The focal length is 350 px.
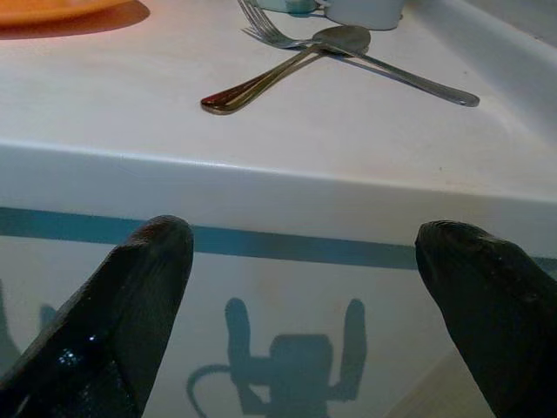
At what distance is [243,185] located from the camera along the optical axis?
0.482 feet

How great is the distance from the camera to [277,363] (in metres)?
0.276

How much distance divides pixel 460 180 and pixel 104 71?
0.651 ft

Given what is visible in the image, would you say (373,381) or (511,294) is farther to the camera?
(373,381)

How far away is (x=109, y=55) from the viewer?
0.218 m

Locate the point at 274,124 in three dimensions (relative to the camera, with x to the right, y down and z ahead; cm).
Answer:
(0.0, -4.0, 17.6)

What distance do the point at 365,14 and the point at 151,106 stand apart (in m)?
0.260

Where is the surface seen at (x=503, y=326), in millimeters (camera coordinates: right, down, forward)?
(45, 24, 67)

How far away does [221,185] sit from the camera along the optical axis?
0.481ft

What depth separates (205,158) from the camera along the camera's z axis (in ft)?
0.479

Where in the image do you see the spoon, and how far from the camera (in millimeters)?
[278, 75], 224 millimeters

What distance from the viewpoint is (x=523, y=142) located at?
0.195m

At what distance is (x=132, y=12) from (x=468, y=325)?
330 millimetres

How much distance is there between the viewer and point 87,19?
0.838 ft

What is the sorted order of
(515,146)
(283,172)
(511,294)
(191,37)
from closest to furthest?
(511,294), (283,172), (515,146), (191,37)

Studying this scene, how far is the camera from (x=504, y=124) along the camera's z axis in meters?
0.212

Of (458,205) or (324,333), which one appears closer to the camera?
(458,205)

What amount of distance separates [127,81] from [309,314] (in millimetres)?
180
